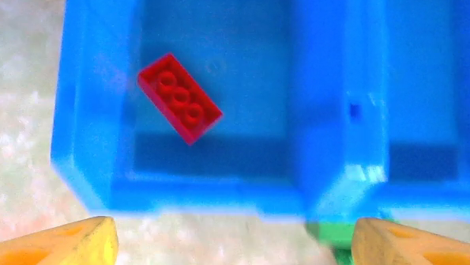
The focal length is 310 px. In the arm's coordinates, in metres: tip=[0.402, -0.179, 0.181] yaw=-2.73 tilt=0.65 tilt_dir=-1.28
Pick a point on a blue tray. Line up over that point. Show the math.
Blue tray: at (333, 40)
Spot straight below the gripper: (219, 182)
Gap right in the picture ≈ 0.061 m
Gap up in the picture ≈ 0.082 m
Picture right, in the arm's axes = (cos(yaw), sin(yaw)) = (cos(-2.73), sin(-2.73)) = (-0.916, -0.400)
Picture up, in the arm's axes = (-sin(yaw), cos(yaw)) = (0.400, -0.916)
Move = gap right × picture right + gap up × picture up = 0.061 × (-0.916, -0.400) + 0.082 × (0.400, -0.916) = (-0.023, -0.100) m
Goal = tip + move = (0.402, -0.179) + (-0.023, -0.100) = (0.379, -0.279) m
Length of the move = √((-0.023)² + (-0.100)²) = 0.103 m
Lined up before the move (within 0.02 m)? 0.103 ≥ 0.02, so no
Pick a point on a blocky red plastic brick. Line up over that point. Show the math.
Blocky red plastic brick: at (164, 81)
Spot straight below the gripper: (219, 182)
Gap right in the picture ≈ -0.041 m
Gap up in the picture ≈ 0.073 m
Picture right, in the arm's axes = (cos(yaw), sin(yaw)) = (cos(-2.73), sin(-2.73)) = (-0.916, -0.400)
Picture up, in the arm's axes = (-sin(yaw), cos(yaw)) = (0.400, -0.916)
Move = gap right × picture right + gap up × picture up = -0.041 × (-0.916, -0.400) + 0.073 × (0.400, -0.916) = (0.067, -0.050) m
Goal = tip + move = (0.402, -0.179) + (0.067, -0.050) = (0.469, -0.229) m
Length of the move = √(0.067² + (-0.050)²) = 0.084 m
Lined up before the move (within 0.02 m)? 0.084 ≥ 0.02, so no
